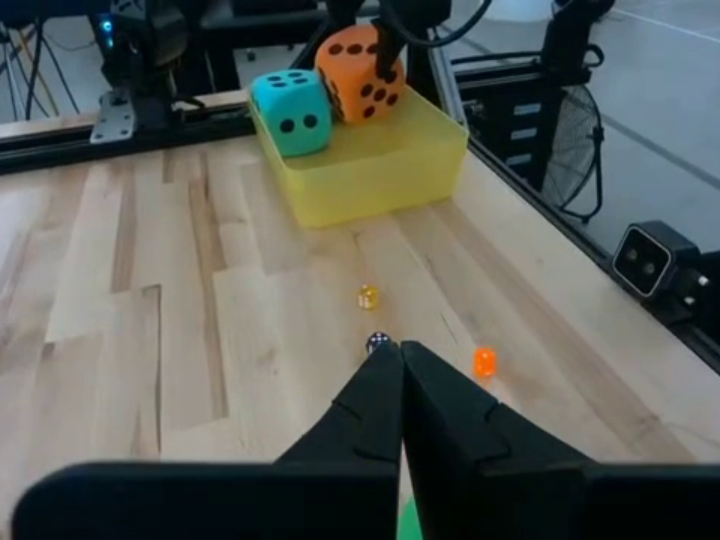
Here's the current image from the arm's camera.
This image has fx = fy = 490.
1. Could a parallel gripper set to 10 cm close around the teal die at (x=290, y=99)? Answer yes or no.
yes
2. What is the depth value of the teal die at (x=290, y=99)?
approximately 54 cm
3. distance from camera to the translucent yellow bin?
approximately 46 cm
